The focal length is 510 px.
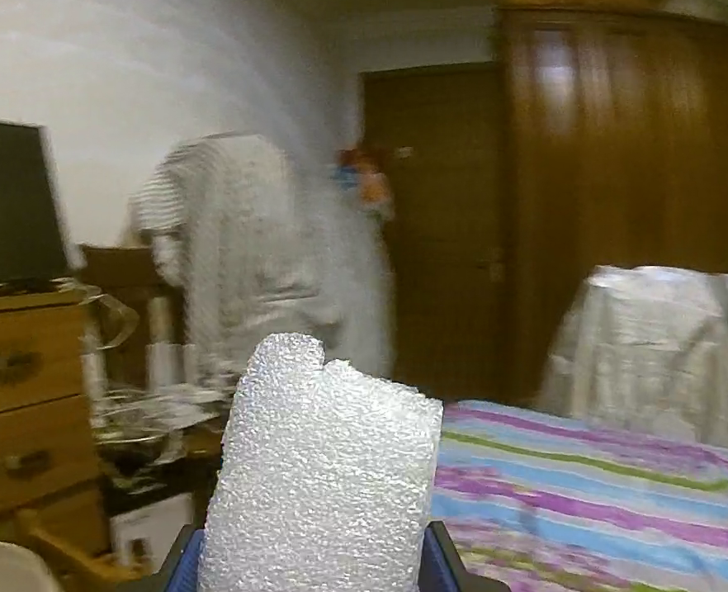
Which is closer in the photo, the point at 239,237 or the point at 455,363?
the point at 239,237

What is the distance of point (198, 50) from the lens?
5.886ft

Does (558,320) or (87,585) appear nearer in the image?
(87,585)

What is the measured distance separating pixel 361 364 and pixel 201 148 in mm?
1011

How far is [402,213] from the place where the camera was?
9.340ft

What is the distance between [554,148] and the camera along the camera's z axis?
6.719ft

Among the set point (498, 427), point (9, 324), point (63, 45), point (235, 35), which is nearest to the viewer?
point (9, 324)

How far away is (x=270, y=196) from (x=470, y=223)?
55.65 inches

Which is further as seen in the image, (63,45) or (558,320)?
(558,320)

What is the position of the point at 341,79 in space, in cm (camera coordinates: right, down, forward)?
(-10.7, -134.0, 291.9)

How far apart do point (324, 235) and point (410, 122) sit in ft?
4.139

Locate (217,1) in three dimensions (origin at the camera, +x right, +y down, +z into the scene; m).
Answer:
(-0.577, -1.329, 1.889)

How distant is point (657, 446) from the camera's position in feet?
3.252

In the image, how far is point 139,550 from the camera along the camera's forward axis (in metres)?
0.983

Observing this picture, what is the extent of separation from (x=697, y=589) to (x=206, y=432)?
114.2 cm

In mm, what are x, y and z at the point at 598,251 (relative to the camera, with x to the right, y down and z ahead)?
(976, -226, 1964)

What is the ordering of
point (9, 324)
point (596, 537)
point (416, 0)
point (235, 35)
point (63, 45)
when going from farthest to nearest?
point (416, 0) → point (235, 35) → point (63, 45) → point (9, 324) → point (596, 537)

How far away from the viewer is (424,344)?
9.117 feet

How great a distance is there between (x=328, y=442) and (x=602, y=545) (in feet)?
2.097

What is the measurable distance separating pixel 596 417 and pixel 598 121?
4.233 ft

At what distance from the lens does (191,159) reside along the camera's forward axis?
159.0 centimetres

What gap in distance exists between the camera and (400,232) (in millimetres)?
2850

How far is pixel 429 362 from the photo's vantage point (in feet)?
9.091
